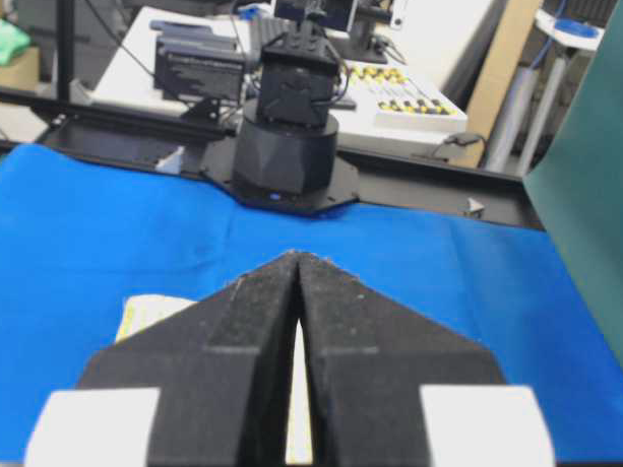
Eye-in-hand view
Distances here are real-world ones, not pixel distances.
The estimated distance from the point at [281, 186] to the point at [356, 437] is 28.7 inches.
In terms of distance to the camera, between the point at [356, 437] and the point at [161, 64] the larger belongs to the point at [161, 64].
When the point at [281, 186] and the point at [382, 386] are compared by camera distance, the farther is the point at [281, 186].
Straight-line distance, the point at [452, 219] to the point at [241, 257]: 11.9 inches.
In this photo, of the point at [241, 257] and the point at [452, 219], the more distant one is the point at [452, 219].
